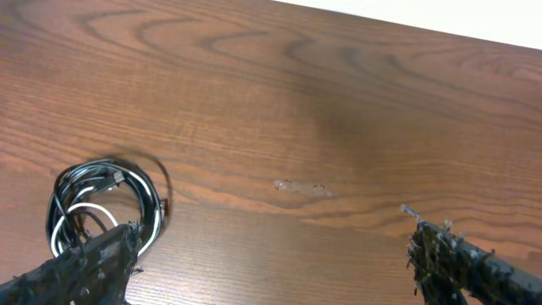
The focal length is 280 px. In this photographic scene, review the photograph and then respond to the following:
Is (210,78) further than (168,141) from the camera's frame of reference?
Yes

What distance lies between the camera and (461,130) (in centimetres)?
42.3

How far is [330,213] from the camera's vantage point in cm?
38.2

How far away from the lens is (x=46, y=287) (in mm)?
62

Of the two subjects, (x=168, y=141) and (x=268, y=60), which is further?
(x=268, y=60)

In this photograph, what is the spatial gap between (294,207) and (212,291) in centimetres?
15.1

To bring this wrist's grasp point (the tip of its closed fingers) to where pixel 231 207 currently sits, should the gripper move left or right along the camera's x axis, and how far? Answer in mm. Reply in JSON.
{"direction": "left", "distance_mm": 50}

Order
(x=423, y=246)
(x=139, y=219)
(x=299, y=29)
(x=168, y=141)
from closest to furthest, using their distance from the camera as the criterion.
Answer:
(x=423, y=246), (x=139, y=219), (x=168, y=141), (x=299, y=29)

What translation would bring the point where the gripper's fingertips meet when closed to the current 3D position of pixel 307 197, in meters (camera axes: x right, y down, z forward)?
(0.055, 0.030, 0.291)

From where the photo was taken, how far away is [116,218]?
1.199 feet

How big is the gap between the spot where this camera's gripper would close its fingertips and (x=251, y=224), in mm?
286

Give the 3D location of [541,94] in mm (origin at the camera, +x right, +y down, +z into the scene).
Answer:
(446, -93, 446)

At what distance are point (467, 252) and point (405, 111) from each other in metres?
0.40

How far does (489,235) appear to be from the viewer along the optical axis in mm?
386

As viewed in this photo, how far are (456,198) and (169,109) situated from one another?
17.33 inches

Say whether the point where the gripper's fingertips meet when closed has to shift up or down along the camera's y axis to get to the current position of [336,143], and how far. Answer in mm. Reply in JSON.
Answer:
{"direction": "up", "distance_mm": 46}

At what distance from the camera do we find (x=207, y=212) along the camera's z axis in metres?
0.37

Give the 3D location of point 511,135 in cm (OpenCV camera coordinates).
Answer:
(38.0, -2.5, 42.6)

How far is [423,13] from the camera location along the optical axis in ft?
1.44

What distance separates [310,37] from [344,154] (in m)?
0.20

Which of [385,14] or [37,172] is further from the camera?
[385,14]

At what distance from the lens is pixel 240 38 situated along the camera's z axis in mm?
442

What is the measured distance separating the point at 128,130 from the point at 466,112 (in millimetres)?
518

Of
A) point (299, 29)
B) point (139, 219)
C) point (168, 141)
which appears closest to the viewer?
point (139, 219)

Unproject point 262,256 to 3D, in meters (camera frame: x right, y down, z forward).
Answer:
(-0.007, 0.139, 0.364)

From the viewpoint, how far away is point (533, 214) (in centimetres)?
39.7

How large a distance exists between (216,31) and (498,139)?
47.5cm
